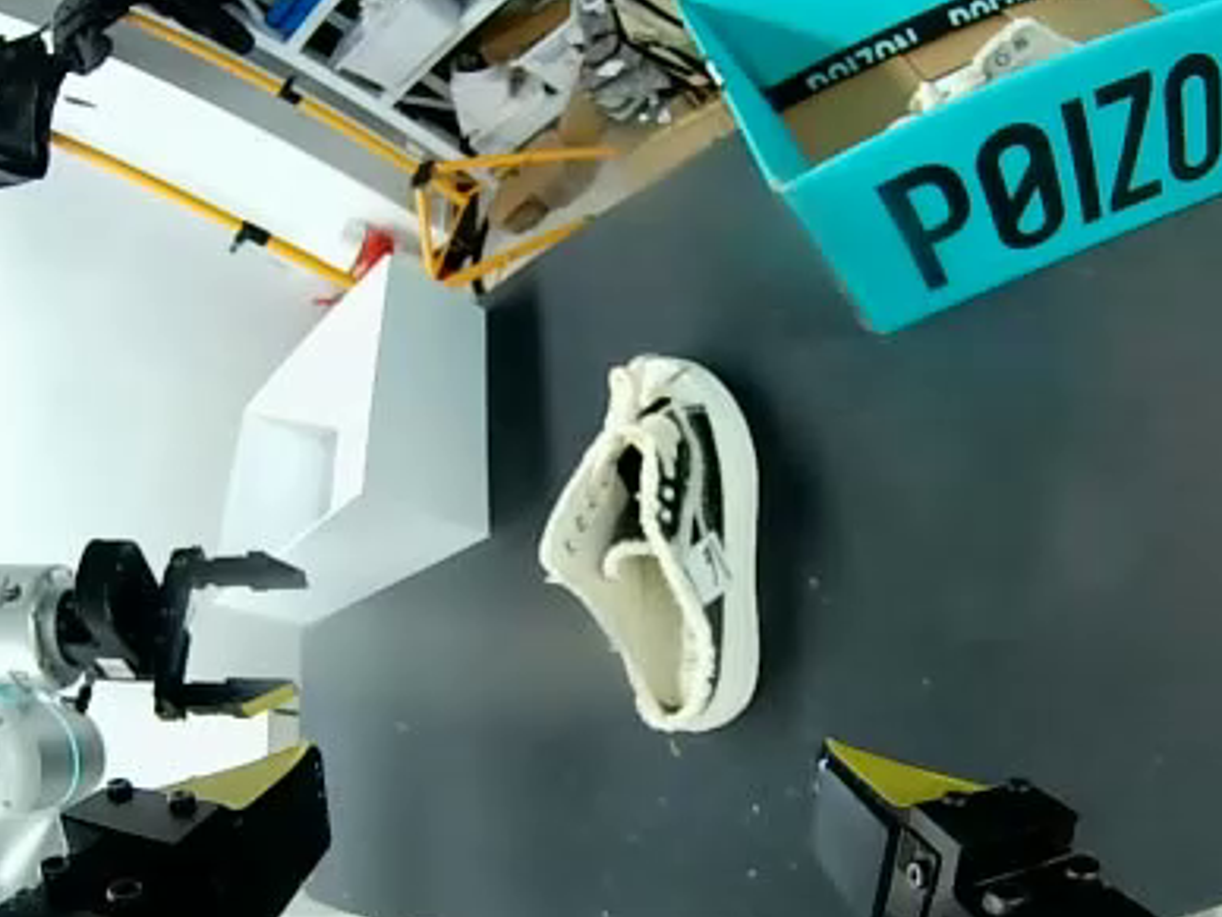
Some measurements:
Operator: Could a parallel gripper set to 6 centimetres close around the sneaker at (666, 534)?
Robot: no
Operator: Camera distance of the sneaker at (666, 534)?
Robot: 37.9 centimetres
